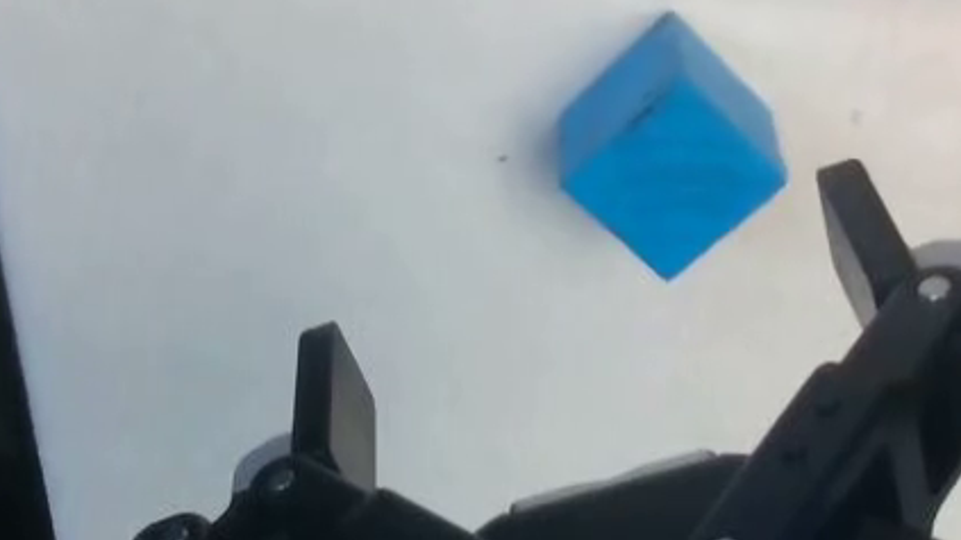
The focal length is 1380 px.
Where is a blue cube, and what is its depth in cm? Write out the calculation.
Pixel: (671, 144)
Endpoints: (600, 220), (741, 79)
Apparent size = √((741 - 600)² + (220 - 79)²) = 199 px
Actual size ≈ 6.4 cm
Depth = focal length × actual size / apparent size = 1380 × 6.4 / 199 = 44.4 cm
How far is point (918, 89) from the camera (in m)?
0.441
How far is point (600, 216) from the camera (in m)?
0.424
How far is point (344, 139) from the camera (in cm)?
47.0
